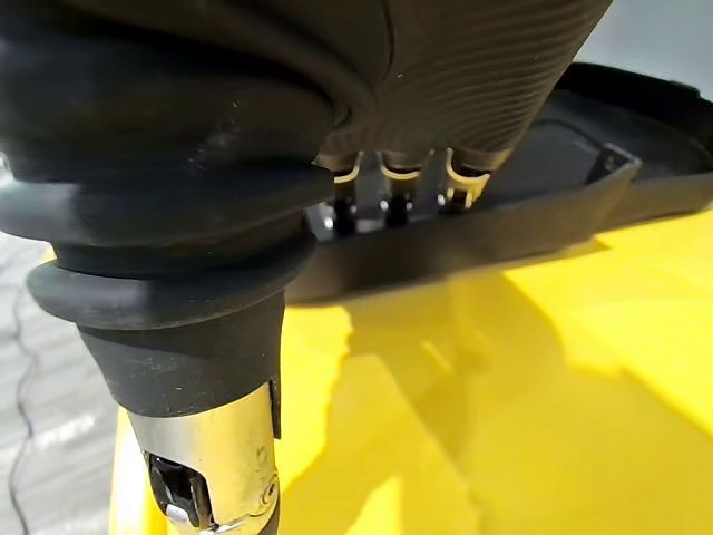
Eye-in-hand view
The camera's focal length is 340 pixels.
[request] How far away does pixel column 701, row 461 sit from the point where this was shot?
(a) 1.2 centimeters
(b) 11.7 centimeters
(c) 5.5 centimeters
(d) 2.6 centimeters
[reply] b
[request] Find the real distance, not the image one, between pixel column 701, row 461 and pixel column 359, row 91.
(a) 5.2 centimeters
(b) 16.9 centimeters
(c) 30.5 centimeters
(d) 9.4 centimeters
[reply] b
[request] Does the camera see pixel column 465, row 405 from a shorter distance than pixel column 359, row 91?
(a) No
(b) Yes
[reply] a
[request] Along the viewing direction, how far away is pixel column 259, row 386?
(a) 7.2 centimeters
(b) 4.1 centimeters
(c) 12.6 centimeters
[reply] a
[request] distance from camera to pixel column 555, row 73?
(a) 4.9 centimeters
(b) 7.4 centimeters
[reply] b
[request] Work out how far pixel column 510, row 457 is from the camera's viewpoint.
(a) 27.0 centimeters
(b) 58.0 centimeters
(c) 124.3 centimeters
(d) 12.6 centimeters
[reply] d
